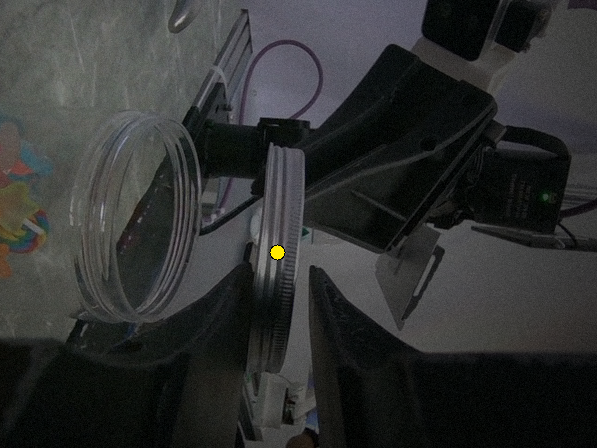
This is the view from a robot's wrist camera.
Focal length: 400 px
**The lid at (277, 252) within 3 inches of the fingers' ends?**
Yep.

